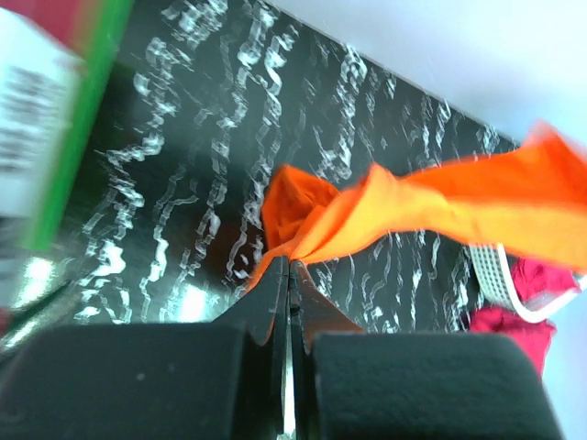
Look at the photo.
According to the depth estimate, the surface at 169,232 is 45.0 cm from the camera.
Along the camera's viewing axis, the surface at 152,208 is 44.3 cm out.
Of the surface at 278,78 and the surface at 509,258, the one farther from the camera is the surface at 509,258.
